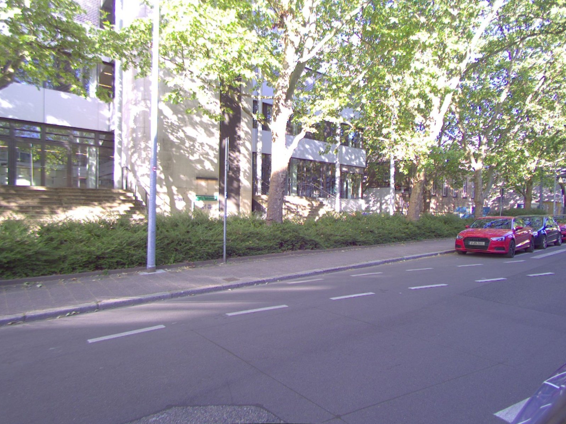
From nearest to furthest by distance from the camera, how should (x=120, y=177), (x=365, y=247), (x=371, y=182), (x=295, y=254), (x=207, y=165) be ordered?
(x=295, y=254) < (x=365, y=247) < (x=120, y=177) < (x=207, y=165) < (x=371, y=182)

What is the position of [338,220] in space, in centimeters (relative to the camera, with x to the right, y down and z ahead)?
(229, 34, 1464)

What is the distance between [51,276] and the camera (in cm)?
676

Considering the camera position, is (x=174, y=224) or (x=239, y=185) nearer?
(x=174, y=224)

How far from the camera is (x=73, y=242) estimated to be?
7634 mm

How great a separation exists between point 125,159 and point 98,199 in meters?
3.21

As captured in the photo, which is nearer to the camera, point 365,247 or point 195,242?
point 195,242

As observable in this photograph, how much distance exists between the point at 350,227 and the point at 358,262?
3.68 metres

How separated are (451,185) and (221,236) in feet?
170

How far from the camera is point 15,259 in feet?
21.2

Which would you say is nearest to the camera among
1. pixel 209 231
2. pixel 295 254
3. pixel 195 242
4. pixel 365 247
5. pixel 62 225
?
pixel 62 225

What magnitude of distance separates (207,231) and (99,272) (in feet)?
10.2

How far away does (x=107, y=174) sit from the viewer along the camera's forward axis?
836 inches

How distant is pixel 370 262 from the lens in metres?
10.4

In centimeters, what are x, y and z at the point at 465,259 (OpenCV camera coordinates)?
(586, 147, 1149)

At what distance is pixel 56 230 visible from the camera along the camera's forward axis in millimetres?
7916

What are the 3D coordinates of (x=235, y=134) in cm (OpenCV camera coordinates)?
(-262, -412, 1914)

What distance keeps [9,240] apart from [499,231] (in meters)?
14.0

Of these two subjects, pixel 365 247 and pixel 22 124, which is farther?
pixel 22 124

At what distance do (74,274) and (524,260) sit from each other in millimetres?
12397

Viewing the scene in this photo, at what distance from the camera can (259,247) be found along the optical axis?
10.3 metres

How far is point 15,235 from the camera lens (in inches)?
275

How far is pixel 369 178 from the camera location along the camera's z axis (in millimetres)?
50403
